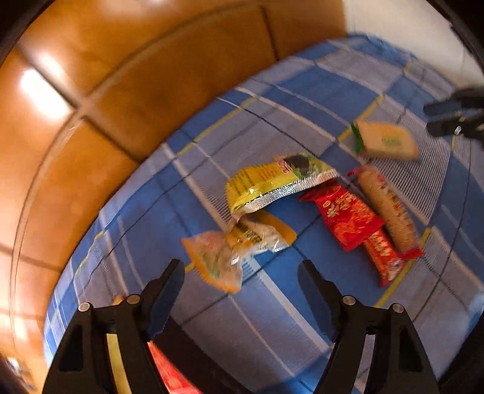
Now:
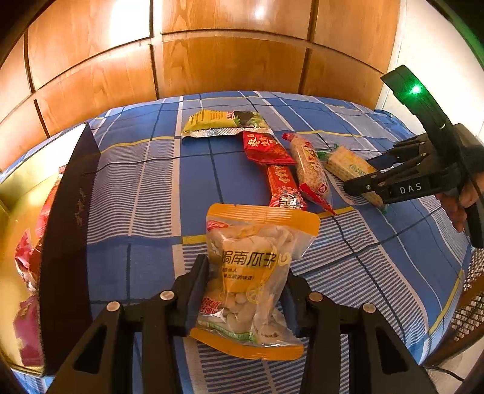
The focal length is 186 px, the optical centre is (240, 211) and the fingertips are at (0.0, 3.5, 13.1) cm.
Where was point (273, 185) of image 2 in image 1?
[378, 265]
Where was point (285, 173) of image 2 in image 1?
[382, 241]
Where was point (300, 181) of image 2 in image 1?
[397, 245]
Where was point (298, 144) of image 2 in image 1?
[373, 185]
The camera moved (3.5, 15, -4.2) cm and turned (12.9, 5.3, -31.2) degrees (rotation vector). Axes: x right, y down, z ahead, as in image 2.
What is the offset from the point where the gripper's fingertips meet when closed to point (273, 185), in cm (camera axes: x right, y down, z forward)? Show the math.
Match in image 1: (378, 265)
Lens distortion: too large to triangulate
Estimated depth ≈ 15.7 cm
Right of the camera = (x - centre x) · depth / focal length = (273 - 240) · 15.7 / 186 = 2.8 cm
Down from the camera = (y - centre y) · depth / focal length = (185 - 211) · 15.7 / 186 = -2.2 cm
Offset = (right, down, depth) - fingertips = (2.8, -2.2, 15.7) - (0.0, 3.5, 13.1) = (2.8, -5.7, 2.6) cm
Would the fingertips close on that exact spot? no
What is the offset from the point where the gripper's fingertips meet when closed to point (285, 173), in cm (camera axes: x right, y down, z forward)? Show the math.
Match in image 1: (382, 241)
Lens distortion: too large to triangulate
Estimated depth ≈ 16.7 cm
Right of the camera = (x - centre x) · depth / focal length = (285 - 240) · 16.7 / 186 = 4.0 cm
Down from the camera = (y - centre y) · depth / focal length = (173 - 211) · 16.7 / 186 = -3.4 cm
Offset = (right, down, depth) - fingertips = (4.0, -3.4, 16.7) - (0.0, 3.5, 13.1) = (4.0, -6.9, 3.6) cm
Would the fingertips close on that exact spot? no
